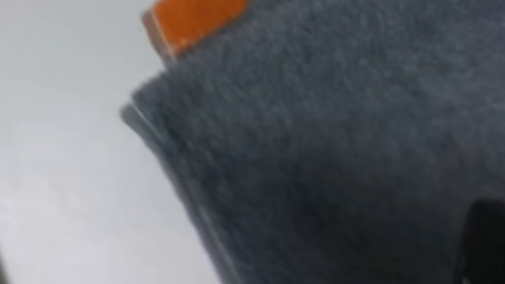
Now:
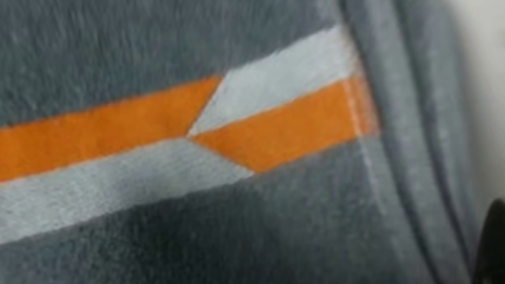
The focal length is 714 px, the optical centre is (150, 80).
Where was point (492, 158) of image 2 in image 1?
out of view
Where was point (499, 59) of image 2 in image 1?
out of view
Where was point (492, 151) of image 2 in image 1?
out of view
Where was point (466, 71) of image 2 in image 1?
out of view
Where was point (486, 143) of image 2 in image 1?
out of view
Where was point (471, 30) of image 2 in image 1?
out of view
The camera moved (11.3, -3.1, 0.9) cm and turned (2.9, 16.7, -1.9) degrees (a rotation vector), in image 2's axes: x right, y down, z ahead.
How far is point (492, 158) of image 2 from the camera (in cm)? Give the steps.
In image 1: out of view, so can't triangulate
Estimated depth: about 22.5 cm
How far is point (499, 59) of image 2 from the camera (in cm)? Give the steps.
In image 1: out of view, so can't triangulate
Estimated depth: about 22.9 cm
